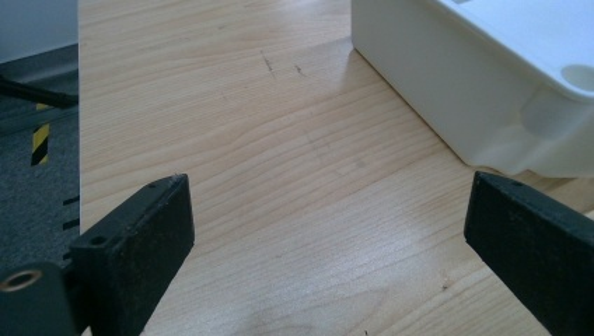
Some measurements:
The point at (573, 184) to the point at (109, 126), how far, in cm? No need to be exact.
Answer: The straight-line distance between the point at (573, 184) and the point at (109, 126) is 31 cm.
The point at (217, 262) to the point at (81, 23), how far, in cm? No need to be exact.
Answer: The straight-line distance between the point at (217, 262) and the point at (81, 23) is 30 cm.
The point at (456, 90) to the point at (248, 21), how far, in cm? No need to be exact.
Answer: The straight-line distance between the point at (456, 90) and the point at (248, 21) is 21 cm.
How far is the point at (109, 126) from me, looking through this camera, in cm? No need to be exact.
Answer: Looking through the camera, the point at (109, 126) is about 22 cm away.
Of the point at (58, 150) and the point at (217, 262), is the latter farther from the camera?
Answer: No.
